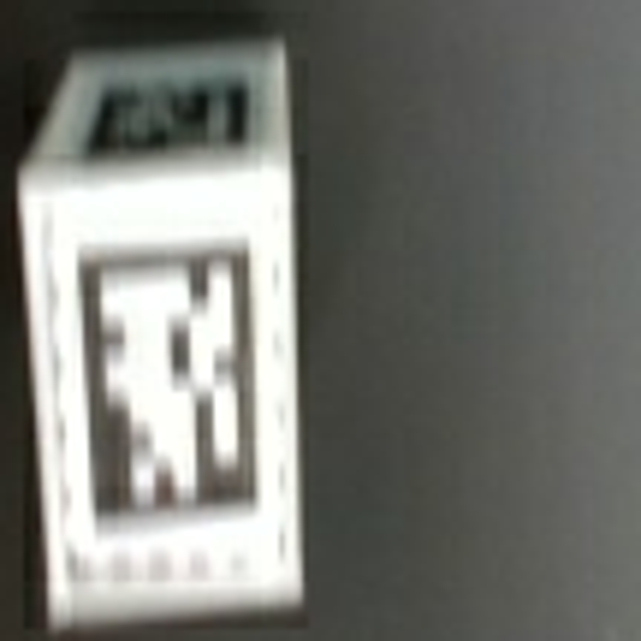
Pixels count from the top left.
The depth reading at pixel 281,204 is 4.2 inches.
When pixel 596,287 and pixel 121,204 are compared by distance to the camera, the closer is pixel 121,204.
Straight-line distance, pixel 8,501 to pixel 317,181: 2.2 inches.
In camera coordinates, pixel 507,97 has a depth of 5.4 inches.
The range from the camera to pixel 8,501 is 5.8 inches.
